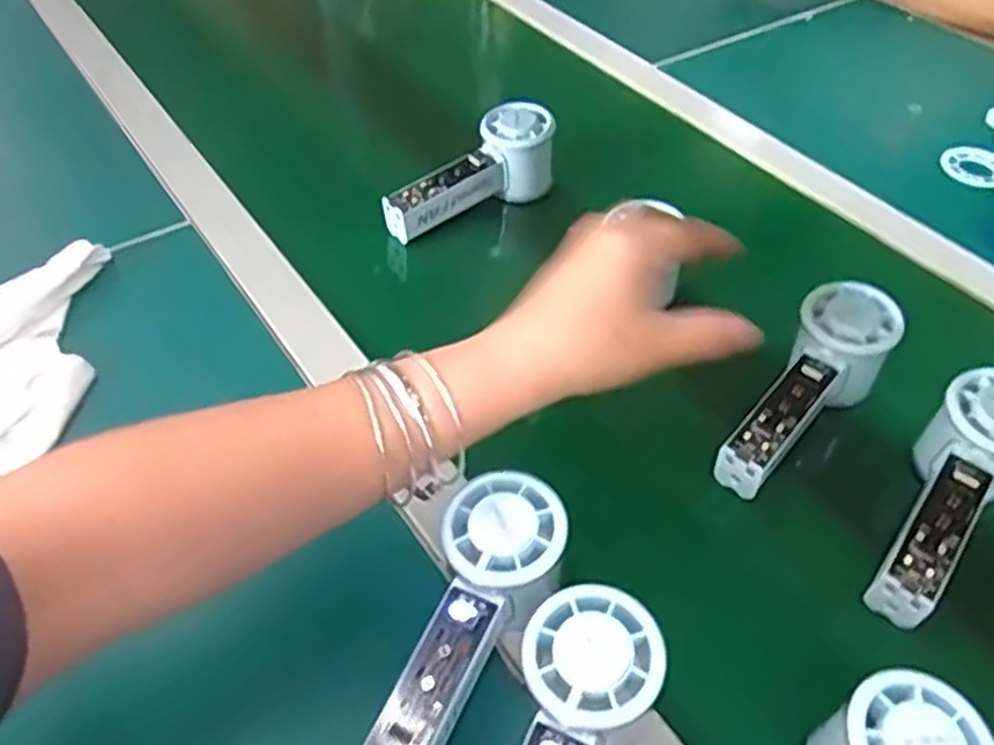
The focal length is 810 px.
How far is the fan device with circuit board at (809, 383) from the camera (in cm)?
48.7
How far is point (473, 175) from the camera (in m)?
0.615
